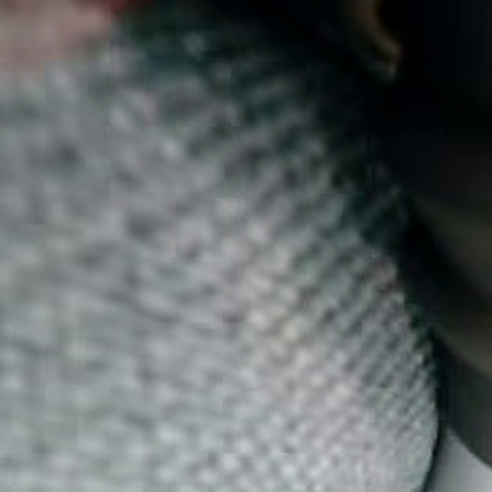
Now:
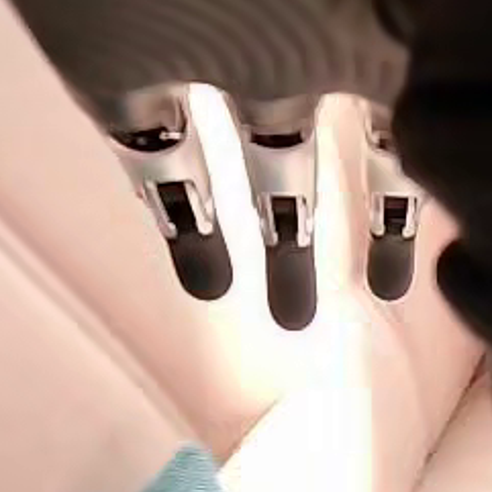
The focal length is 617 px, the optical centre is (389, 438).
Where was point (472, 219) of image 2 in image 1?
on the gripper
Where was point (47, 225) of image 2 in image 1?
out of view
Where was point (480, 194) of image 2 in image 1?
on the gripper
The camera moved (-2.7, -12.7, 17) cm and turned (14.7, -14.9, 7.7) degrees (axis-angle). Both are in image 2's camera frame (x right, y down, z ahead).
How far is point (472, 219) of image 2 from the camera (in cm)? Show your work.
In image 1: it moves with the camera, so can't triangulate
Estimated depth: about 6.4 cm
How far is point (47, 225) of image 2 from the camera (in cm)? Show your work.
In image 1: out of view, so can't triangulate
Estimated depth: about 23.2 cm
